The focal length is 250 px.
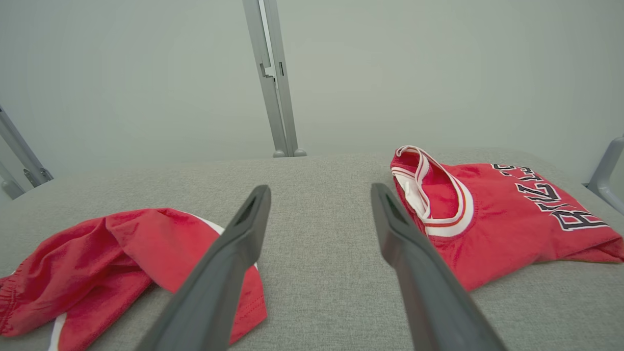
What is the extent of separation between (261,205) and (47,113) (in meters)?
1.163

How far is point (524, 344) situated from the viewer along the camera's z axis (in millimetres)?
187

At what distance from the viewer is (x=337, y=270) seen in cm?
25.7

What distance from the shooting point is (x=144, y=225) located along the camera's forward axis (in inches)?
9.16

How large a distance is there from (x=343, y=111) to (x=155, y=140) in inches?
24.88

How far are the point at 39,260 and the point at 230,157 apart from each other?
0.629 m

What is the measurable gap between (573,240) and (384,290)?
0.644 ft

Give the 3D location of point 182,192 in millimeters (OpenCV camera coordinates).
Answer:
(-214, 28, 410)

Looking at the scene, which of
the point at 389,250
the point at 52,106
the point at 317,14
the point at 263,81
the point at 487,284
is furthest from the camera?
the point at 52,106

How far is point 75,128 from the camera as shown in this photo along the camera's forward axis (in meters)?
0.834

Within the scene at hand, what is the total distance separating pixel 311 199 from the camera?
35.7 cm

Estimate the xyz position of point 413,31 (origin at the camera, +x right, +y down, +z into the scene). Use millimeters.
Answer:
(246, -349, 597)

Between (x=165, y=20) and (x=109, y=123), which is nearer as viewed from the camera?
(x=165, y=20)

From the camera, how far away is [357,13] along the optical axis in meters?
0.587

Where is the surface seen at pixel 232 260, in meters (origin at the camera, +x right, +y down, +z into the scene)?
(-0.023, 0.024, 0.072)

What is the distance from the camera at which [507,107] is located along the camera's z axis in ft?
2.216

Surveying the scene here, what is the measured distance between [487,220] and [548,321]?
0.099 m

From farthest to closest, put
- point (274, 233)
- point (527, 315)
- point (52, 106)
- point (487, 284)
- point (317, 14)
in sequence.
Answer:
point (52, 106) > point (317, 14) > point (274, 233) > point (487, 284) > point (527, 315)

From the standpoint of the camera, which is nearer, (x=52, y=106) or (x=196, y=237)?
(x=196, y=237)

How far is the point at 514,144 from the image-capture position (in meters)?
0.729

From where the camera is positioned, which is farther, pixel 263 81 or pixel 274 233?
pixel 263 81

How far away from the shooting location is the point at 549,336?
18.9 centimetres

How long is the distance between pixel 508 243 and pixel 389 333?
0.146m
